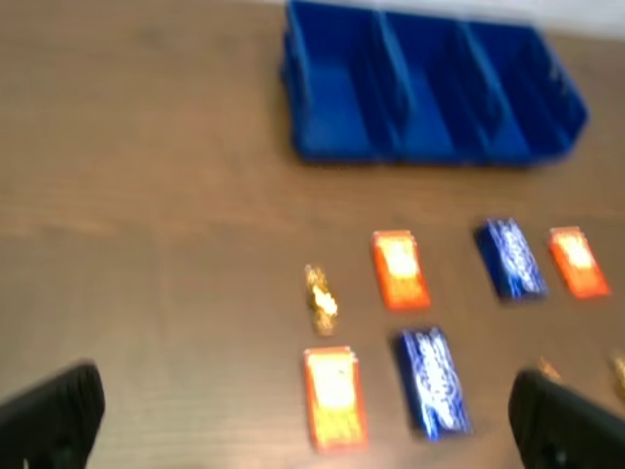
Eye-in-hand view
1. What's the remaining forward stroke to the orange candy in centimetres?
15.8 centimetres
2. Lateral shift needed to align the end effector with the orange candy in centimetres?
right 1.6 centimetres
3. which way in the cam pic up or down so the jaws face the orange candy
down
